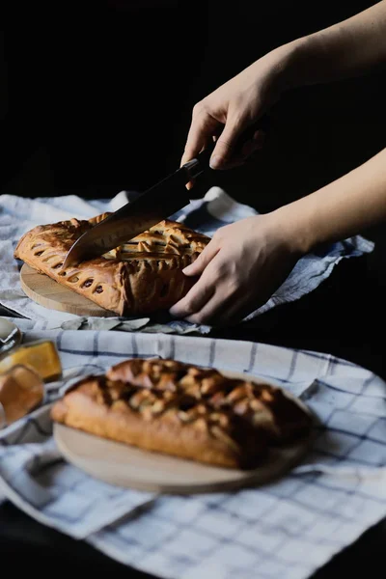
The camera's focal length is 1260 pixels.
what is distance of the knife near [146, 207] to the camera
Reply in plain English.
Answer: The estimated depth of the knife near [146, 207] from the camera is 1.48 m.
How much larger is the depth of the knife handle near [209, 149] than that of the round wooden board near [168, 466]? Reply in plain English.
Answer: With the round wooden board near [168, 466] set to zero depth, the knife handle near [209, 149] sits at 0.46 m.
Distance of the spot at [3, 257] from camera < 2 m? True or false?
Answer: true
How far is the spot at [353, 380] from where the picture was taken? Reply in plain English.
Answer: The distance between the camera and the spot at [353, 380] comes out to 1.21 m.
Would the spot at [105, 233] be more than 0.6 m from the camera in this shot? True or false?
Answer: true
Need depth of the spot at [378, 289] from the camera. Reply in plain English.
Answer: The spot at [378, 289] has a depth from the camera of 1.48 m.
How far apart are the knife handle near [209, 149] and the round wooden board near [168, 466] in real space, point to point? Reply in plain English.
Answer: Going straight from the knife handle near [209, 149] to the round wooden board near [168, 466] covers 0.56 m.
